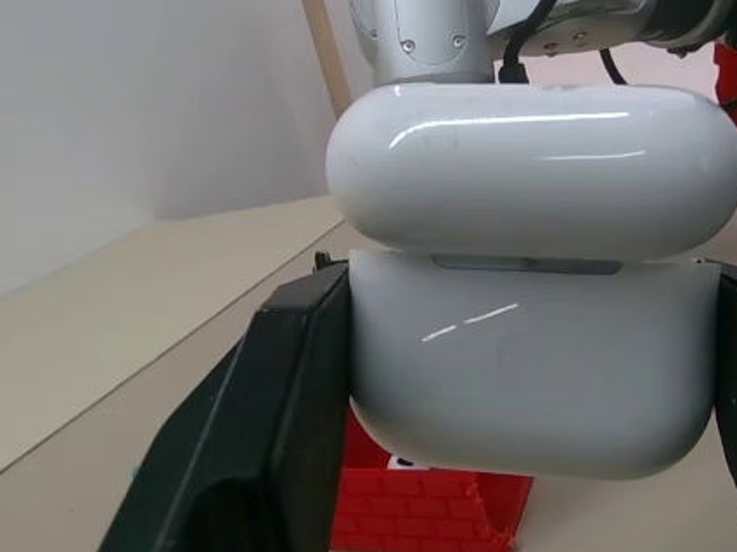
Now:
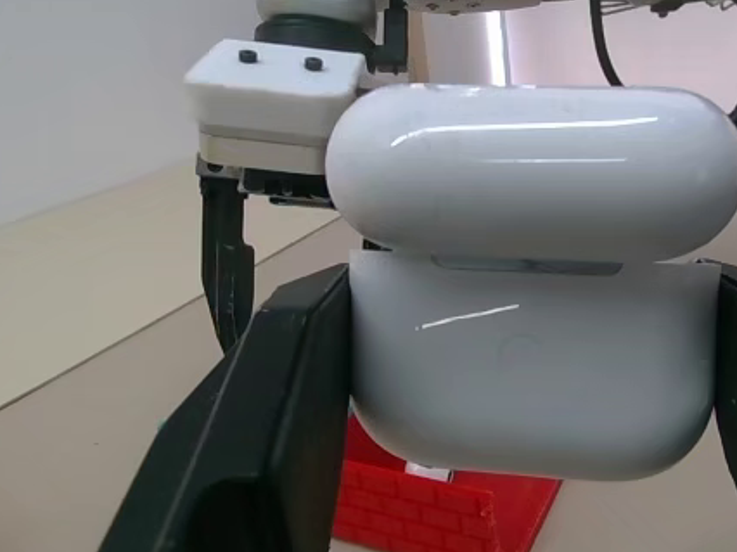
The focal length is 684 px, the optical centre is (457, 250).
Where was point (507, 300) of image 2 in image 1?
moved
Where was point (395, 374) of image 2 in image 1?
moved
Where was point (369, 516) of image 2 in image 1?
[359, 520]
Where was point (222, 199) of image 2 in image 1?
moved
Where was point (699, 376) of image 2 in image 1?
on the gripper
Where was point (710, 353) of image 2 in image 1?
on the gripper
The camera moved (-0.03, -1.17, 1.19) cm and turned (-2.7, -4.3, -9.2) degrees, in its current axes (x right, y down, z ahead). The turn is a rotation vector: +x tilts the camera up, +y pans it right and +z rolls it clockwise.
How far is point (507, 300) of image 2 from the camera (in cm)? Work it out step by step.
Match in image 1: it moved, so can't triangulate
Depth ≈ 8.9 cm
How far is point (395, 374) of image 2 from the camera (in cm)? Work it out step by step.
Match in image 1: it moved, so can't triangulate
Depth ≈ 9.0 cm
